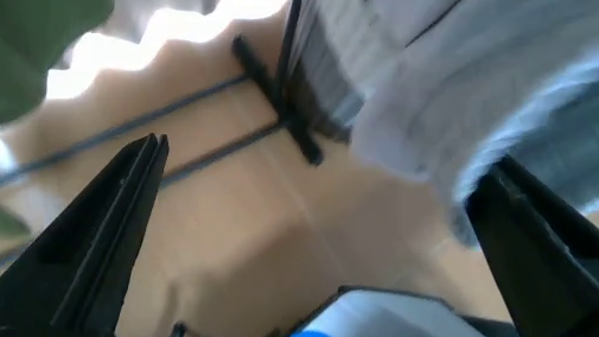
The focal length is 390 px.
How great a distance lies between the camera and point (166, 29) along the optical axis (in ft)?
2.92

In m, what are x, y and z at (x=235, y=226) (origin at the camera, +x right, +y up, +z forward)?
(-0.142, -0.127, 0.845)

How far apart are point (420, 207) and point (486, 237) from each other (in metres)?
0.79

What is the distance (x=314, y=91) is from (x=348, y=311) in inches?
18.26

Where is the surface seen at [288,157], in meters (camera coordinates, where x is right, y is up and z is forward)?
(-0.026, 0.028, 0.930)

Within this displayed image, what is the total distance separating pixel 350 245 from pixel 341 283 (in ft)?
0.28

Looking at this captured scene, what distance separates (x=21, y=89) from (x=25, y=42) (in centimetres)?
5.3

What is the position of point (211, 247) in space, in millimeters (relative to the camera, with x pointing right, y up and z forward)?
(-189, -169, 818)

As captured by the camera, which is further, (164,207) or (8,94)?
(164,207)

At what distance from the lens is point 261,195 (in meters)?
0.88

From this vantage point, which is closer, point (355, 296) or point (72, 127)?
point (355, 296)

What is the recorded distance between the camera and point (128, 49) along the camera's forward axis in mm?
883

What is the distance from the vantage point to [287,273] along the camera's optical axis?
82.2 centimetres

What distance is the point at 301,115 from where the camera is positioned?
37.20 inches

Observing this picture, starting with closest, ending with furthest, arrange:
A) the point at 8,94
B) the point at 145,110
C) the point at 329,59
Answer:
the point at 8,94
the point at 329,59
the point at 145,110

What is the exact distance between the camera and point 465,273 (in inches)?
35.73

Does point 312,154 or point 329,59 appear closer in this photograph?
point 329,59

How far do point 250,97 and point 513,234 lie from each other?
2.849 ft

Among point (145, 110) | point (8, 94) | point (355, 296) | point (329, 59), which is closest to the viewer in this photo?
point (8, 94)

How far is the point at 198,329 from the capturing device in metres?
0.75

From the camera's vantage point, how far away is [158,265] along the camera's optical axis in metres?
0.79

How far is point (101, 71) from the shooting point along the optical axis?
2.967 feet

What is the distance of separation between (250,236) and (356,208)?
253mm
